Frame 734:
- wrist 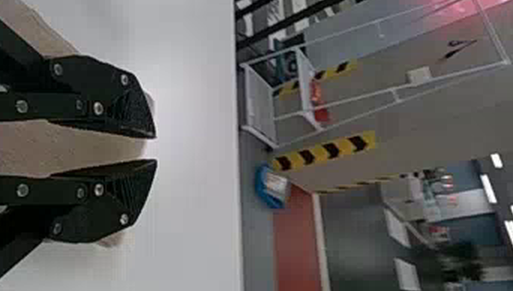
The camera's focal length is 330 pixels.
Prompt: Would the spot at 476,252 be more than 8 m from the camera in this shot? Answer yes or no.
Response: Yes.

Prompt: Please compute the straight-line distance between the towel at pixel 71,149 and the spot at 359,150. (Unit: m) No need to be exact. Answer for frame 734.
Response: 2.1 m or so.

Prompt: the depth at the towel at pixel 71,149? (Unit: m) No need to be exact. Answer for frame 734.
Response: The towel at pixel 71,149 sits about 0.3 m away.

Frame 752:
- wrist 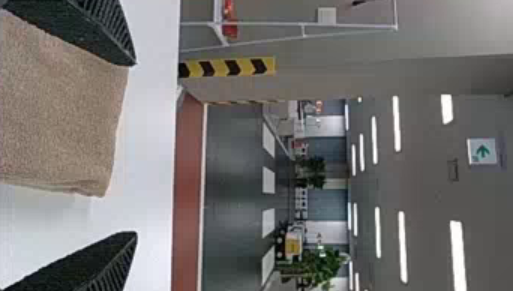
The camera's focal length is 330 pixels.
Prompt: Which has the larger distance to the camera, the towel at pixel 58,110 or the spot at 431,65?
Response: The more distant is the spot at 431,65.

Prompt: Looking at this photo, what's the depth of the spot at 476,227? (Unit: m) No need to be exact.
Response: About 3.3 m.

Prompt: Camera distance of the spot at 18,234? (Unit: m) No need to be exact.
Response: 0.3 m from the camera.

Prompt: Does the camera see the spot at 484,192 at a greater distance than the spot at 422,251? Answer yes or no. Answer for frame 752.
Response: No.

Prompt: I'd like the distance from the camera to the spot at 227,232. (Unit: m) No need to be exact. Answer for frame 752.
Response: It's roughly 4.0 m from the lens.

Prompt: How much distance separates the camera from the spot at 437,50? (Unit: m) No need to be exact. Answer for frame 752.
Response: It's 2.1 m away.

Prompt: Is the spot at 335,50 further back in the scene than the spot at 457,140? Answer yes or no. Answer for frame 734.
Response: Yes.

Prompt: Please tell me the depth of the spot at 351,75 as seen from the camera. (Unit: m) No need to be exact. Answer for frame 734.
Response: 2.4 m from the camera.

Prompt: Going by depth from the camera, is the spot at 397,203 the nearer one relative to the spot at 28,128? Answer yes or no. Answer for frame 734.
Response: No.

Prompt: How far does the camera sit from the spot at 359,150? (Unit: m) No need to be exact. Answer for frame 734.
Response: I'd say 2.3 m.

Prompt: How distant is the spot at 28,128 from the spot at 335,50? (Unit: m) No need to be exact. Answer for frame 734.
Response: About 2.6 m apart.

